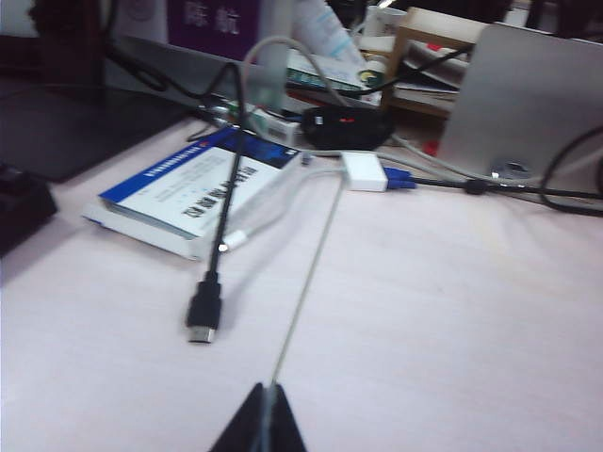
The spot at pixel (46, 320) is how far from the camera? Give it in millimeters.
Maybe 265 mm.
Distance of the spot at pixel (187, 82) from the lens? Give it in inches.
I'd estimate 22.3 in.
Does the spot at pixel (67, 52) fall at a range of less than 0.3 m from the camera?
Nope
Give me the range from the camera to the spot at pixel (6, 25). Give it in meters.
I'd estimate 0.550 m.
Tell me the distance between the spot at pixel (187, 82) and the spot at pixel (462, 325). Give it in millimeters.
Best guess: 456 mm.
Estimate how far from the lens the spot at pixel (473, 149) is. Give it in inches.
20.4 in.
